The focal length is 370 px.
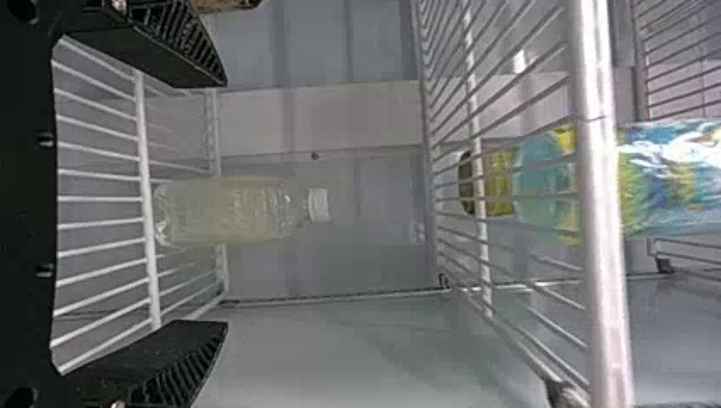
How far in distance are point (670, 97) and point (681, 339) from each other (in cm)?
33.6

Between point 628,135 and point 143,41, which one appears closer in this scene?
point 143,41

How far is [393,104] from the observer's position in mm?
479

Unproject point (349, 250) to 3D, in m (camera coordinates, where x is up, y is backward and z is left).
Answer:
(-0.065, -0.497, 0.023)

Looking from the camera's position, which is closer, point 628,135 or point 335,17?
point 628,135

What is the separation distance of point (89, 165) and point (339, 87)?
0.334m

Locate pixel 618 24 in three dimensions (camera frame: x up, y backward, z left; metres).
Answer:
(0.244, -0.500, -0.344)

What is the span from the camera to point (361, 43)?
19.73 inches

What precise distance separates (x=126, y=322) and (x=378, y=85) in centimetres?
40.3

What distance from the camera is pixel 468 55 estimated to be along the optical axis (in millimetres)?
307

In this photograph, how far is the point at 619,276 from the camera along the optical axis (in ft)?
0.479

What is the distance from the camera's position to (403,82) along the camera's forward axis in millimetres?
479

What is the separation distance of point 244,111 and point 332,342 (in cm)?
31.5

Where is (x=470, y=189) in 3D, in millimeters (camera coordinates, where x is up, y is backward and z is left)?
(11, -330, -93)

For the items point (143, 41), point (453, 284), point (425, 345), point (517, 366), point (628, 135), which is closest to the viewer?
point (143, 41)

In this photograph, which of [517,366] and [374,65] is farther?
[374,65]

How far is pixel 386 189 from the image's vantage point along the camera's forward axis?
1.643 ft

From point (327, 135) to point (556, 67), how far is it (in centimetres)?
32.5

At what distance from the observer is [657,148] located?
0.606ft

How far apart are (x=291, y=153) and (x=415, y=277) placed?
232 mm

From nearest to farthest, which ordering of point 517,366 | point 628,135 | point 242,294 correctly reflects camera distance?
point 628,135 → point 517,366 → point 242,294

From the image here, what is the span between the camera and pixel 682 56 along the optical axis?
0.463 meters

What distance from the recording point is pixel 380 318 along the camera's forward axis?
0.376 m
